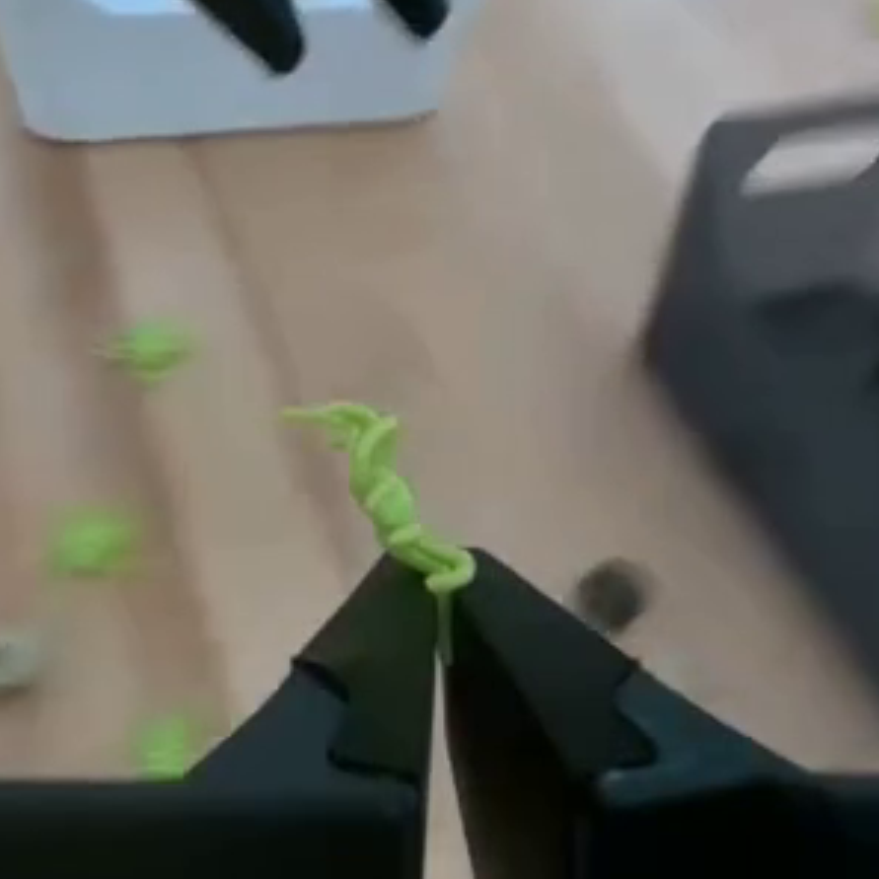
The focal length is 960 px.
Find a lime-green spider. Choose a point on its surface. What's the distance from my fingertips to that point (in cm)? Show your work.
Where the fingertips would meet: pixel (426, 581), depth ≈ 10.9 cm
Lime-green spider: pixel (152, 347), depth ≈ 31.5 cm
Ahead = object depth - fingertip depth = 31.5 - 10.9 = 20.6 cm
Right of the fingertips ≈ -7.0 cm
Down from the fingertips ≈ -4.2 cm
Straight-line distance = √(ahead² + right² + down²) = √(20.6² + (-7.0)² + (-4.2)²) = 22.2 cm
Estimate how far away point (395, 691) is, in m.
0.07
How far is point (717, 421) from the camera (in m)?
0.30
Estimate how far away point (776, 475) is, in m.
0.28
